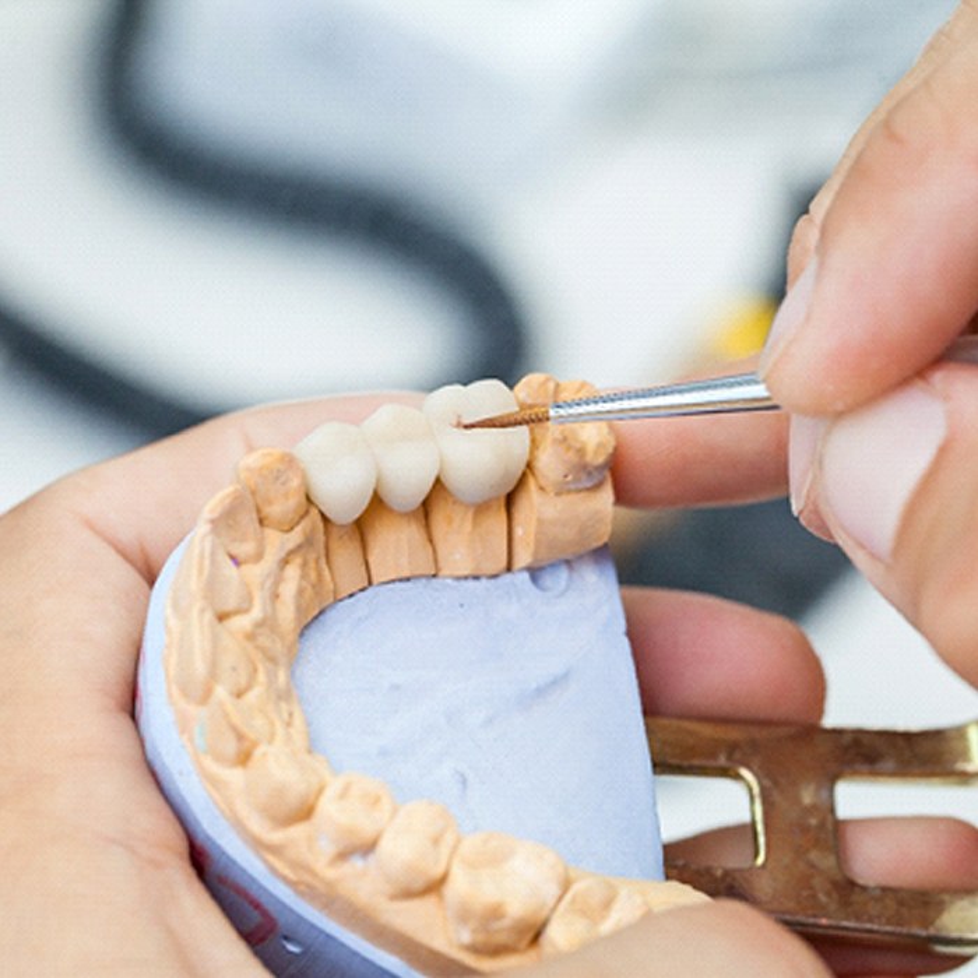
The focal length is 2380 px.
How far is it from the lavender plaster base at pixel <440, 735> over to the metal dental instrument at pixel <646, 404> (centimetres)?

4.2

What distance separates pixel <9, 608> from pixel <868, 178> (centimetres)?

10.9

Is pixel <790, 734> further back in the scene than the lavender plaster base?

yep

is pixel <9, 608> behind pixel <868, 178> depth-wise

yep

What's the straight distance from pixel <253, 548> over to pixel <790, 734> (centimetres)?

9.2

